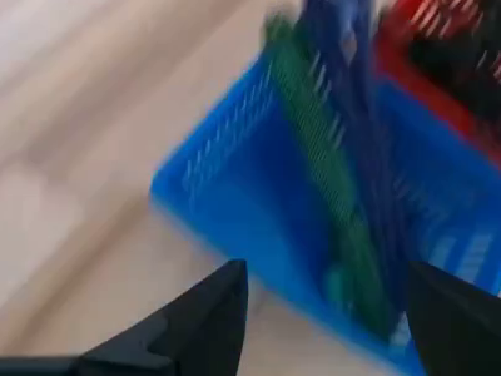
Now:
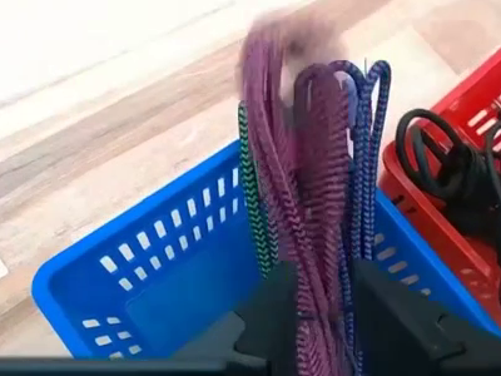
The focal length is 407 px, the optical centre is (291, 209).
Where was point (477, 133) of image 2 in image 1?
[417, 24]
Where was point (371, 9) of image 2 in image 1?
out of view
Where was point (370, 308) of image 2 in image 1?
on the gripper
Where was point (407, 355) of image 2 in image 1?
on the gripper
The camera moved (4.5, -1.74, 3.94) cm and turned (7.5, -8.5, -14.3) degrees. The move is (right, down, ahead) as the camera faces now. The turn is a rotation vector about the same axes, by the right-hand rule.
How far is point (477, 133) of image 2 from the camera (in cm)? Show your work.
Match in image 1: (417, 24)
Lens distortion: small
Corrected for the turn = (417, 24) rotated by (-7.5, 8.5, 14.3) degrees = (516, 119)
Parallax in x = 516 - 477 = 39 px
Pixels from centre = 516 - 291 = 225 px
Depth = (focal length * move right - pixels from centre * move ahead) / parallax = (407 * 4.5 - 225 * 3.94) / 39 = (1831.5 - 886.5) / 39 = 945 / 39 = 24.2 cm
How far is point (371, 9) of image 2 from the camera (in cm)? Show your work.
Match in image 1: out of view, so can't triangulate
Estimated depth: about 26.7 cm
